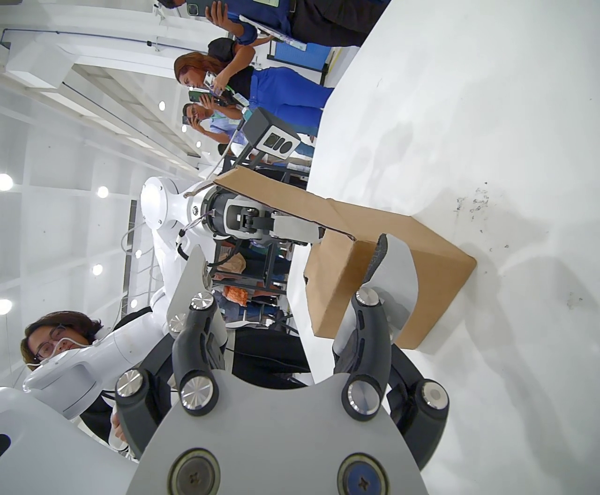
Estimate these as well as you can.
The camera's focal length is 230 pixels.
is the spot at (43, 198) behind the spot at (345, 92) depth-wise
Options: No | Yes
Yes
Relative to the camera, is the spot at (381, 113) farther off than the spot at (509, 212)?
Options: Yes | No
Yes
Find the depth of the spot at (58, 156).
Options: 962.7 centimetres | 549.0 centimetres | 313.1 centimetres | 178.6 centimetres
313.1 centimetres
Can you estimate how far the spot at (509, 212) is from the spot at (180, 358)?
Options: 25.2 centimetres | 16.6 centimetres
16.6 centimetres
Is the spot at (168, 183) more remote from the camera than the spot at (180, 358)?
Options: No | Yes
Yes
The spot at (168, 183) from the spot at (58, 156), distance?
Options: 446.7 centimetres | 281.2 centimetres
446.7 centimetres
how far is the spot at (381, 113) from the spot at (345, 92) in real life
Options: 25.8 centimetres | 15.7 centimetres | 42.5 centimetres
25.8 centimetres
